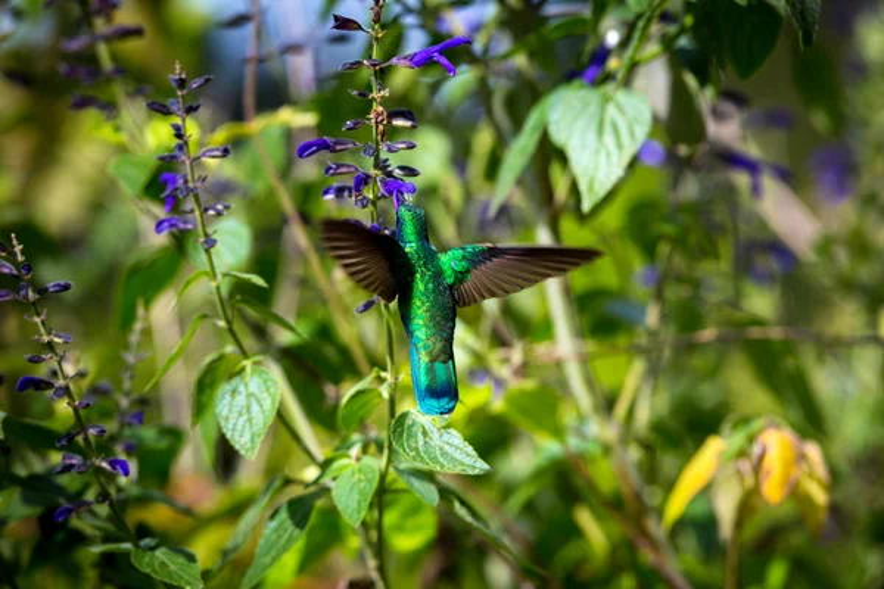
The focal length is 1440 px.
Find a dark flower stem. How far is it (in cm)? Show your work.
Position in the image: (74, 407)
Opposite edges: (12, 236), (130, 539)
Apparent size = √((130 - 12)² + (539 - 236)²) = 325 px
Physical size ≈ 13.7 cm
Distance = focal length · physical size / apparent size = 1440 · 13.7 / 325 = 60.7 cm
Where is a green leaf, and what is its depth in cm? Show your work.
Position in the image: (597, 136)
Opposite edges: (591, 209), (600, 89)
Apparent size = √((600 - 591)² + (209 - 89)²) = 120 px
Physical size ≈ 6.0 cm
Distance = focal length · physical size / apparent size = 1440 · 6.0 / 120 = 72.0 cm
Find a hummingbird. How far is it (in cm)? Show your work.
Position in the image: (439, 287)
Opposite edges: (327, 249), (598, 255)
Apparent size = √((598 - 327)² + (255 - 249)²) = 271 px
Physical size ≈ 11.2 cm
Distance = focal length · physical size / apparent size = 1440 · 11.2 / 271 = 59.5 cm
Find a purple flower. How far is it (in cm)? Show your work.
Position in the image: (432, 55)
Opposite edges: (388, 64), (472, 41)
Apparent size = √((472 - 388)² + (64 - 41)²) = 87 px
Physical size ≈ 3.6 cm
Distance = focal length · physical size / apparent size = 1440 · 3.6 / 87 = 59.6 cm
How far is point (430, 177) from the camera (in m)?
0.95
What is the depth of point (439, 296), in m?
0.60
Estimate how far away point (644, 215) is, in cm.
92.3
